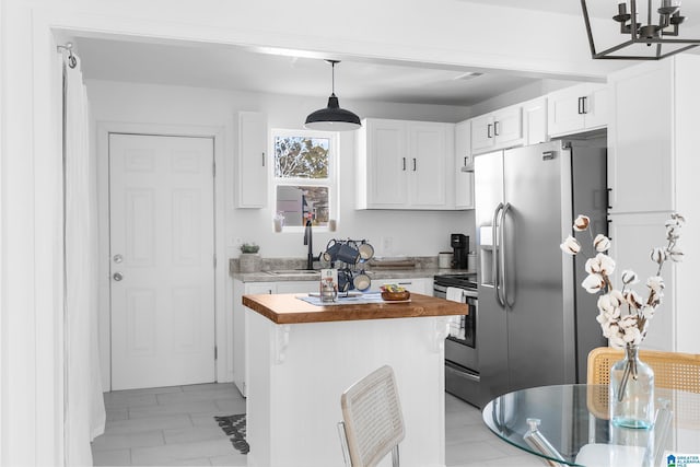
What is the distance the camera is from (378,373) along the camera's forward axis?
2004 mm

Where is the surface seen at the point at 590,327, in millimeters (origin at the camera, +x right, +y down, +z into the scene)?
(1415, 555, 3770)

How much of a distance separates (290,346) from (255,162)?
8.83 feet

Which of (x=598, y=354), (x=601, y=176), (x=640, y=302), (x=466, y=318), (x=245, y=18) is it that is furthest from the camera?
(x=466, y=318)

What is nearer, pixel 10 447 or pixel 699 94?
pixel 10 447

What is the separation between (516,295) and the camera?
4105 mm

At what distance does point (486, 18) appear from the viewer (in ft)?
11.3

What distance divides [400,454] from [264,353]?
2.87 feet

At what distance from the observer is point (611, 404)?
6.05ft

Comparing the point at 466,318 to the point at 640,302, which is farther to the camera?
the point at 466,318

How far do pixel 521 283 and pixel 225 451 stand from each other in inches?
82.1

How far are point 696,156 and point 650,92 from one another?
0.40 metres

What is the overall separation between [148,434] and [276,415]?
1.47 m

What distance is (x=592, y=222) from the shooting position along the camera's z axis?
12.1 feet

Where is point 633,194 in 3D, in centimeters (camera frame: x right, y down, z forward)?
(151, -21, 341)

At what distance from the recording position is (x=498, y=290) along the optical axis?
424cm

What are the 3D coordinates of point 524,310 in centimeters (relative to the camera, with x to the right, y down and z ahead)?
(111, 49, 405)

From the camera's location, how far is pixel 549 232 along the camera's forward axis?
12.5 ft

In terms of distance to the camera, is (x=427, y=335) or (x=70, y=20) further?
(x=427, y=335)

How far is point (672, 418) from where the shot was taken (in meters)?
1.92

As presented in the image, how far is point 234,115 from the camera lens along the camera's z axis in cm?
560

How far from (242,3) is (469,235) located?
373cm

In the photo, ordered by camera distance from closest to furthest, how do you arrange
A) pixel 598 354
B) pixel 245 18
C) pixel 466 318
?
pixel 598 354, pixel 245 18, pixel 466 318
